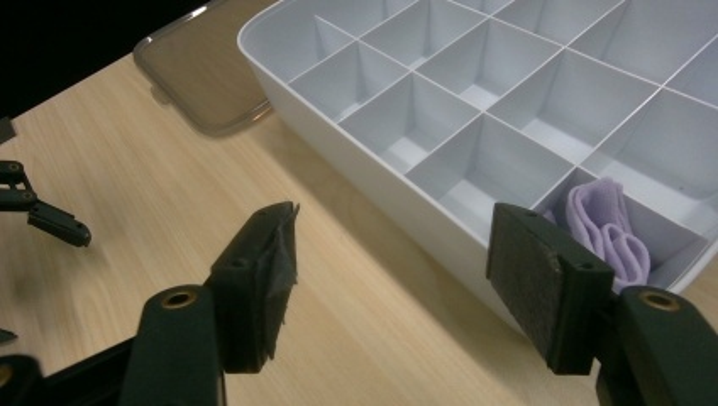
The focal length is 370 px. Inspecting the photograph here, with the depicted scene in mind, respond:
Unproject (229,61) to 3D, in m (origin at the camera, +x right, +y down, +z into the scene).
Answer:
(-0.139, -0.152, 0.395)

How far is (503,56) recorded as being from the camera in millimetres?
283

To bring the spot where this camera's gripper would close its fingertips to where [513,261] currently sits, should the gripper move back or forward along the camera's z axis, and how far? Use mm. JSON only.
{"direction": "back", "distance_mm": 24}

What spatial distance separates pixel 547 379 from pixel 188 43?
0.473 m

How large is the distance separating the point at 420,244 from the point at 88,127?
1.187ft

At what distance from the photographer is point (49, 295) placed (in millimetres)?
271

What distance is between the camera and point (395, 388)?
200mm

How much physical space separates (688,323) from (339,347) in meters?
0.183

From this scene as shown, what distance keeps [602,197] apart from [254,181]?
0.771 feet

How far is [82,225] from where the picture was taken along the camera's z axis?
0.264 metres

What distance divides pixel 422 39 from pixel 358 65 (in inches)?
2.92

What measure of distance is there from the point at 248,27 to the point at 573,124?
25.4 centimetres

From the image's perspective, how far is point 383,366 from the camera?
8.13 inches

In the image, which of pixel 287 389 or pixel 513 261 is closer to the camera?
pixel 513 261

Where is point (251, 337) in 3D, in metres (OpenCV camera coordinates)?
(-0.020, 0.025, 0.068)

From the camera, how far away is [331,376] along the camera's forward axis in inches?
8.20

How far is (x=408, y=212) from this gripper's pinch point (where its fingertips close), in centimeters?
9.3

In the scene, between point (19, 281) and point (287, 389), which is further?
point (19, 281)

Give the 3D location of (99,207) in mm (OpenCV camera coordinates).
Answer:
(-221, 4, 312)

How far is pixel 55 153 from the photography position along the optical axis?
362mm

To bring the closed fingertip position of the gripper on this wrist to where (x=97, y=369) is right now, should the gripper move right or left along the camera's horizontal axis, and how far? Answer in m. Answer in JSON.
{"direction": "left", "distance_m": 0.051}

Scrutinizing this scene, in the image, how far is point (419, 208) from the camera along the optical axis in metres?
0.183

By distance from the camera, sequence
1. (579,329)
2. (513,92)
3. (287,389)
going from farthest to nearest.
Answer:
(513,92) > (287,389) > (579,329)

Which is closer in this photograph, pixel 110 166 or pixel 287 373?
pixel 287 373

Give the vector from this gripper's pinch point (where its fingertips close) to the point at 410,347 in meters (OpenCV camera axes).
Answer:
(0.021, 0.076, 0.097)

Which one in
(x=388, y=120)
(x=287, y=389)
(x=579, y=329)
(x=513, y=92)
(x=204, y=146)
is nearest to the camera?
(x=579, y=329)

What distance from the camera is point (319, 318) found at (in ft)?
0.746
